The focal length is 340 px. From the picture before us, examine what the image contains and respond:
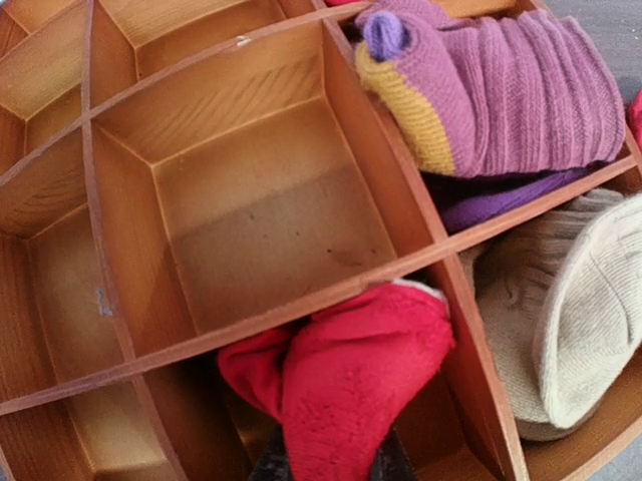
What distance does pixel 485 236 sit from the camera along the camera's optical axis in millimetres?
79

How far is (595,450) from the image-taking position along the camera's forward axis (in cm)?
7.0

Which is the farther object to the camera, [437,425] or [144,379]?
[437,425]

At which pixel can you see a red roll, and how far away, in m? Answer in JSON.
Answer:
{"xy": [341, 386], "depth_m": 0.069}

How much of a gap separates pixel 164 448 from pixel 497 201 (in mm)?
116

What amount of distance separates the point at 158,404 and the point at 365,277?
6.4 centimetres

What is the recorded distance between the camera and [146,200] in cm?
11.6

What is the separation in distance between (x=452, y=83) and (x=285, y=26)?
55 millimetres

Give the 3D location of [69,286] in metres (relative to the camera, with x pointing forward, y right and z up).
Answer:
(0.123, -0.120, -0.017)

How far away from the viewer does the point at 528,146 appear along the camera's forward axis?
8.2cm

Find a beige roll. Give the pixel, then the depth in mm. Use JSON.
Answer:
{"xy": [582, 321], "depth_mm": 74}

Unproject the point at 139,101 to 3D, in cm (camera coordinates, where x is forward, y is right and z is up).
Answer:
(9.2, -6.3, 4.9)

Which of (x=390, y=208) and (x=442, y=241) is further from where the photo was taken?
(x=390, y=208)

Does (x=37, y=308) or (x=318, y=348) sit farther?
(x=37, y=308)

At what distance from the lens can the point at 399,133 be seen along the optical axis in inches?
3.30

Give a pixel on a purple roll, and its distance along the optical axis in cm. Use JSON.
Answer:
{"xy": [522, 90], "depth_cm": 7.5}

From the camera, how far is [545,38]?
2.84 inches

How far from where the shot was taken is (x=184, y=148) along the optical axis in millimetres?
130

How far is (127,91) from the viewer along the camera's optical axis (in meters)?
0.09

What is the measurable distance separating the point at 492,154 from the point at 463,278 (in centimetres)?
3.9
